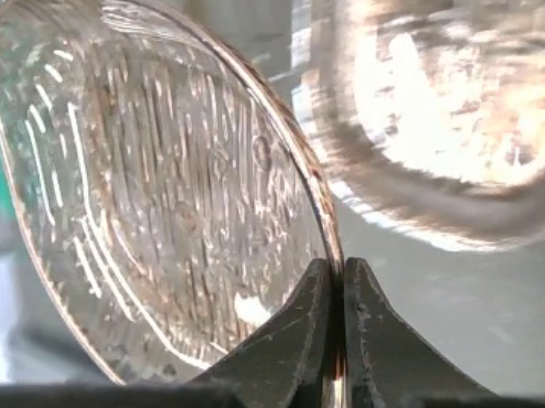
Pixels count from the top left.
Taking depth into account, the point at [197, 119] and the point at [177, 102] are 0.8cm apart.
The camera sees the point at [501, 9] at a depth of 21.4cm.
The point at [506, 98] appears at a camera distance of 22.3cm.
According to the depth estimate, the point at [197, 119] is 17.2cm from the camera.
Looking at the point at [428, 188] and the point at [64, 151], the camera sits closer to the point at [64, 151].
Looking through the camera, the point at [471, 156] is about 23.9cm away.
